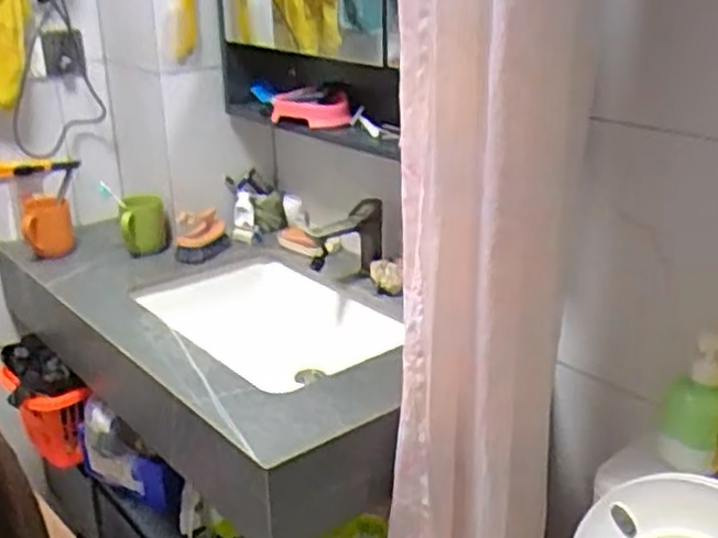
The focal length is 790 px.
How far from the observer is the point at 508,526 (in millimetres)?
1135

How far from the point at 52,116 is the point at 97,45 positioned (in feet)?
0.622

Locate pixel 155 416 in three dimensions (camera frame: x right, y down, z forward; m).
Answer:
(-0.310, 0.225, 1.210)

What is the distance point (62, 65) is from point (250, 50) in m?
0.489

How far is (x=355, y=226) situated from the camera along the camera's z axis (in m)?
1.433

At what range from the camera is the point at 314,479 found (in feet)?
3.444

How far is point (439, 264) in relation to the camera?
966 mm

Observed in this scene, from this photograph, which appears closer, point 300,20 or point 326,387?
point 326,387

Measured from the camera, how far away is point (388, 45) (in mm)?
1146

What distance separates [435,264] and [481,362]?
15.8 centimetres

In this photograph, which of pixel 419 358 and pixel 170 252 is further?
pixel 170 252

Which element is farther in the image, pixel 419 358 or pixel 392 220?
pixel 392 220

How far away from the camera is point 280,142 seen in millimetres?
1655

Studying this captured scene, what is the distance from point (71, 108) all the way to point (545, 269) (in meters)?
1.274

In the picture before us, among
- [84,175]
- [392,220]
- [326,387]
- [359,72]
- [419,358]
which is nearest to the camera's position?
[419,358]

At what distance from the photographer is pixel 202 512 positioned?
1.364 meters

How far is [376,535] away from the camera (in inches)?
52.95

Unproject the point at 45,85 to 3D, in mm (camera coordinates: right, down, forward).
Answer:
(-698, -410, 1778)

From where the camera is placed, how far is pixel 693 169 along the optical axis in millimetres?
1009

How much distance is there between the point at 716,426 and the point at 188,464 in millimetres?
720

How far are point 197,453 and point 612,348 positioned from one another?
63.6 cm

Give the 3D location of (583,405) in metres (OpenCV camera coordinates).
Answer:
(0.362, 0.221, 1.274)

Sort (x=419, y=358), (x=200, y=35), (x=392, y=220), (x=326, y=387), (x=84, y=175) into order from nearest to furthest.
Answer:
(x=419, y=358)
(x=326, y=387)
(x=392, y=220)
(x=200, y=35)
(x=84, y=175)
